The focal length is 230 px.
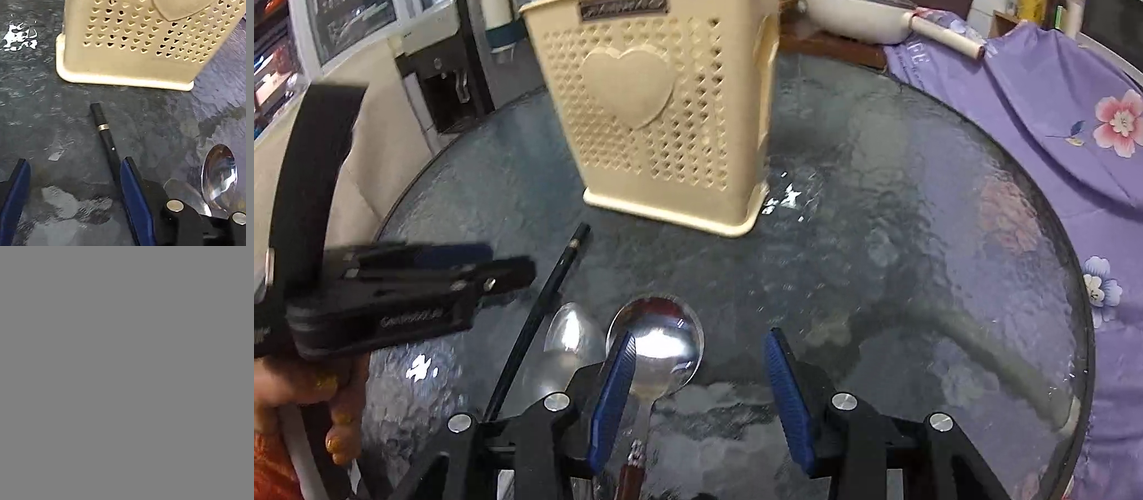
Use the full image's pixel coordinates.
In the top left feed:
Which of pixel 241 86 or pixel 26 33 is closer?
pixel 26 33

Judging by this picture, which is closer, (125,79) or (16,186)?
(16,186)

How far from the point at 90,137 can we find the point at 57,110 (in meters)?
0.032

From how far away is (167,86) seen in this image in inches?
8.18

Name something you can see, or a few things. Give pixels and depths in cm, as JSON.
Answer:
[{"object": "utensil basket", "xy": [156, 1], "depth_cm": 12.7}, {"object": "black chopstick", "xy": [105, 135], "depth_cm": 15.9}]

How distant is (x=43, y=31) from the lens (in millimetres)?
205

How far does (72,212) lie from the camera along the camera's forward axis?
0.128 meters

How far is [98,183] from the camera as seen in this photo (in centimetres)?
14.4

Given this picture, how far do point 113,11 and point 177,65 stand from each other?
8.1 centimetres

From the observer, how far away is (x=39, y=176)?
13.2 cm

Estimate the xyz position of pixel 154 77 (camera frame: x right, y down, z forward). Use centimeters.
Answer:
(2.8, -3.9, 19.9)

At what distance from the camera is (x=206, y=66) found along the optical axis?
0.871 feet

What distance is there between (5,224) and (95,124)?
0.106 m

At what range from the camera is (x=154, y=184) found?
0.329 ft

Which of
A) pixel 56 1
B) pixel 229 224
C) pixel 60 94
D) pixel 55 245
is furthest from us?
pixel 56 1

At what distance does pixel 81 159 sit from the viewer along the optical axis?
14.8cm

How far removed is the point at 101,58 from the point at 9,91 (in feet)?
0.244

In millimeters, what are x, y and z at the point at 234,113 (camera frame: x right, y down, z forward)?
(126, -8, 234)
